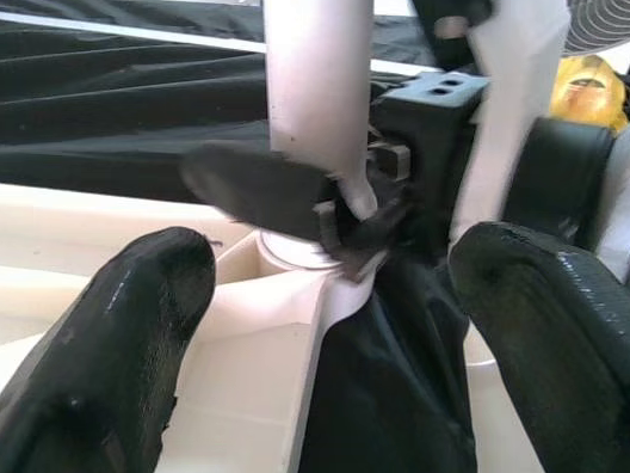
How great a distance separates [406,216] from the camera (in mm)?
154

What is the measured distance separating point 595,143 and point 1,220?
0.721 feet

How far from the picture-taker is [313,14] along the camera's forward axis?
0.440 ft

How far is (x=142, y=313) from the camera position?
0.221 feet

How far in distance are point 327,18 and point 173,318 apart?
0.316 feet

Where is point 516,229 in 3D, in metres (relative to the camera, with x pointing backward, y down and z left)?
(-0.083, -0.001, -0.034)

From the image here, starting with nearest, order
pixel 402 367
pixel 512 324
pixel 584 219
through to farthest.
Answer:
pixel 512 324 → pixel 584 219 → pixel 402 367

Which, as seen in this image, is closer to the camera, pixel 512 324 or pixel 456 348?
pixel 512 324

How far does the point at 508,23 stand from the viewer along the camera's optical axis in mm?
107

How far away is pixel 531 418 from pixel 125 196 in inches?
7.94

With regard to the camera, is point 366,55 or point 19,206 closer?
point 366,55

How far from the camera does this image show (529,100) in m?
0.121

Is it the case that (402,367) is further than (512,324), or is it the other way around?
(402,367)

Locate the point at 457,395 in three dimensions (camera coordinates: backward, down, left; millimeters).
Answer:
(-171, 55, -49)

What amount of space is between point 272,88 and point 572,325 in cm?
11.3

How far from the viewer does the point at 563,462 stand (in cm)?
6.9

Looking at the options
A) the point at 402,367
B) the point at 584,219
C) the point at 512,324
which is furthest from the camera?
the point at 402,367

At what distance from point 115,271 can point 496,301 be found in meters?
0.064

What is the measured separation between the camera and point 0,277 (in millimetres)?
174

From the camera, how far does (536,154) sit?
126 millimetres

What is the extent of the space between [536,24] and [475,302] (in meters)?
0.066

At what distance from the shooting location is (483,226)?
9.2 centimetres

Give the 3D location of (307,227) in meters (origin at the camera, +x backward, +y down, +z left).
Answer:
(-0.139, -0.003, 0.003)
